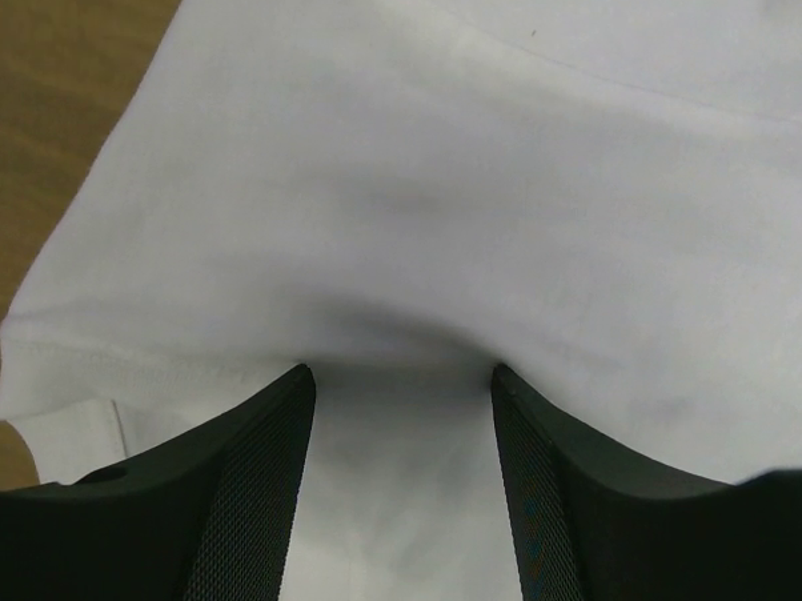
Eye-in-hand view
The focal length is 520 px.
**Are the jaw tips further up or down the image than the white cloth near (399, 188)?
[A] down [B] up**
[A] down

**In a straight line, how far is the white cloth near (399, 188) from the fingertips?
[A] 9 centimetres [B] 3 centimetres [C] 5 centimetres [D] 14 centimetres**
[C] 5 centimetres

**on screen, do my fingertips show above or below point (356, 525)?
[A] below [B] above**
[B] above

